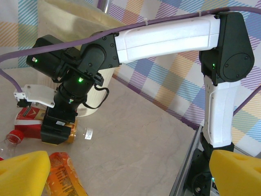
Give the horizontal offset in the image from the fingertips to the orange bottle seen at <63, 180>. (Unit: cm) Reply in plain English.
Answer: Something like 11.7cm left.
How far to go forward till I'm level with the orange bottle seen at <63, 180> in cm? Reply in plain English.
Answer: About 12.5cm along the axis.
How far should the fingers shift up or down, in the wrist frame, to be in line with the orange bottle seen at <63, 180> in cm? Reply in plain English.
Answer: Shift 18.5cm down to line up.
